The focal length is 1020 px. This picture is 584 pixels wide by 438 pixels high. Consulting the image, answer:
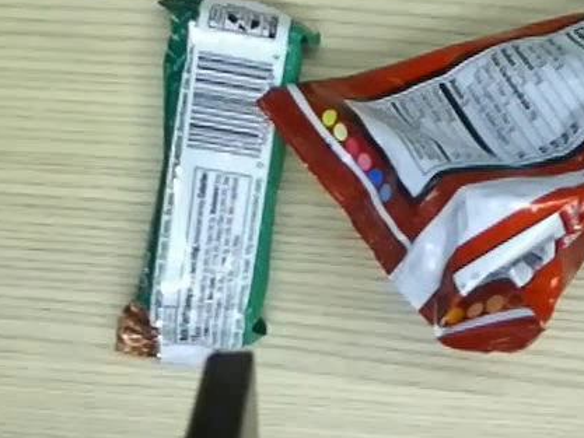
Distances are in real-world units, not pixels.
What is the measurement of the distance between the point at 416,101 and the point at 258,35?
0.184ft

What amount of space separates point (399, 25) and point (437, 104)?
0.147 feet

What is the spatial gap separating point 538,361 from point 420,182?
0.119 m

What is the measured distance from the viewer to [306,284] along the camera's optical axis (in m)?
0.374

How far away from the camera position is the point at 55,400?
15.01 inches

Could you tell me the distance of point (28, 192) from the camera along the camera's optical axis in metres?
0.368

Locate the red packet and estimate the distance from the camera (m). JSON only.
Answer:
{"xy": [513, 144], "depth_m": 0.309}

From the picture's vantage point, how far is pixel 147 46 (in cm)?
36.0

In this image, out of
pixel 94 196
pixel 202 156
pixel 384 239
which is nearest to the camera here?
pixel 384 239

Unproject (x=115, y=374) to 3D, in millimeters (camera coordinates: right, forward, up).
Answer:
(-65, 379, -58)

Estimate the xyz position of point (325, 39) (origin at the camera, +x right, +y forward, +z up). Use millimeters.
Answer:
(12, 359, 62)

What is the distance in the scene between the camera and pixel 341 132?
1.043 ft

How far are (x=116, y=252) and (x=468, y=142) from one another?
0.447 feet

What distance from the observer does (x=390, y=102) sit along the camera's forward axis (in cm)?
33.2

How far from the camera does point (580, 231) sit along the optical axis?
288mm

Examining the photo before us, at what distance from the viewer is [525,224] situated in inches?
10.90

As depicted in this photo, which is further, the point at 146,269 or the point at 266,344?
the point at 266,344

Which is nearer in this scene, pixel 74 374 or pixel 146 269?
pixel 146 269
